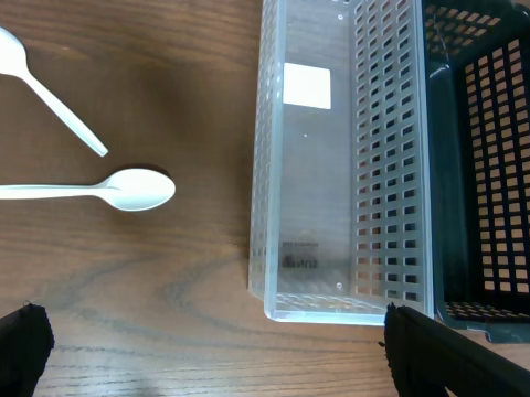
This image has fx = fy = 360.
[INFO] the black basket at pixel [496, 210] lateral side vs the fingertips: right
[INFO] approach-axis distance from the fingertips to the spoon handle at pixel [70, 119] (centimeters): 25
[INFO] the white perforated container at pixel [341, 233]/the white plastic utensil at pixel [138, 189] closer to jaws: white plastic utensil
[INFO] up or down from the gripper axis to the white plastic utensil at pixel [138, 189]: down
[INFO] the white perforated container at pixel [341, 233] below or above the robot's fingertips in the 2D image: above
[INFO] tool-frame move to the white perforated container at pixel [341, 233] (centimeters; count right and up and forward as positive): (13, -11, 23)
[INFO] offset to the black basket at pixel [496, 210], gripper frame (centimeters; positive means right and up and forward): (28, -9, 24)
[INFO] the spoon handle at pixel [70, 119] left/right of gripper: left
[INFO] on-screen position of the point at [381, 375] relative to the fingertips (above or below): below
